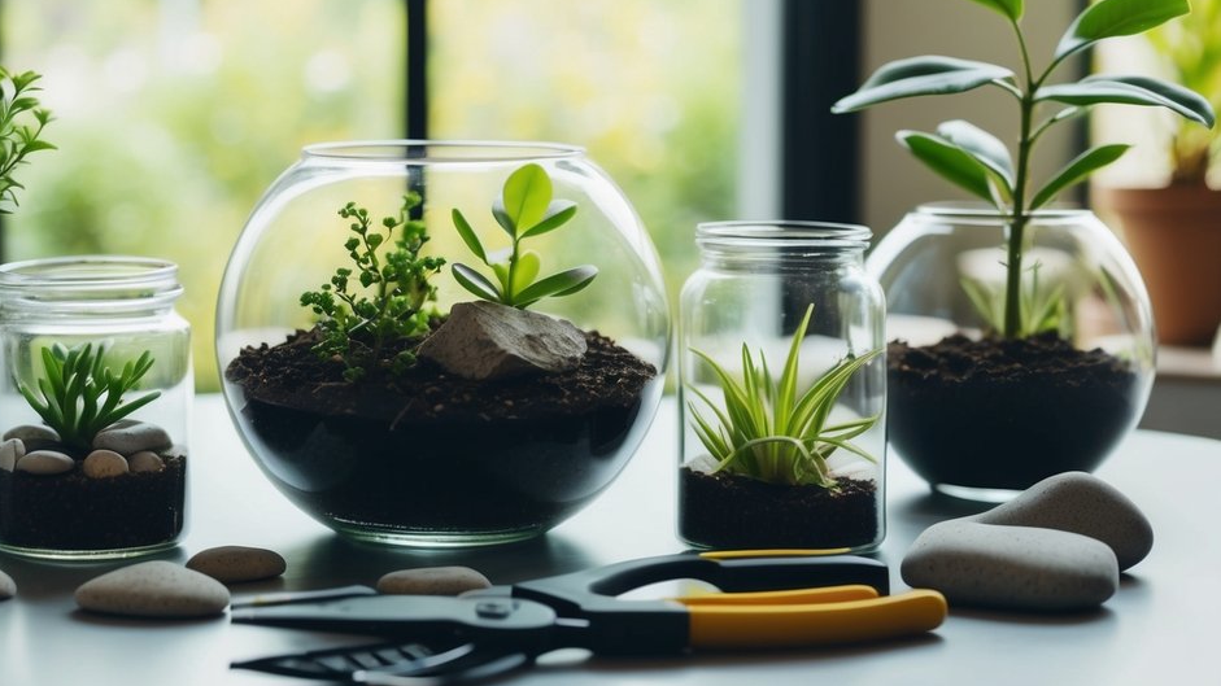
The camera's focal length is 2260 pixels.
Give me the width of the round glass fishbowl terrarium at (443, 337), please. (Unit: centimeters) 22.0 cm
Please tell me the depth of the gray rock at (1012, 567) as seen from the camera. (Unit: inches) 39.8 in
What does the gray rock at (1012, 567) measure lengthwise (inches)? 3.7 in
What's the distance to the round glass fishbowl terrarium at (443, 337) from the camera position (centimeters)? 108.1 cm
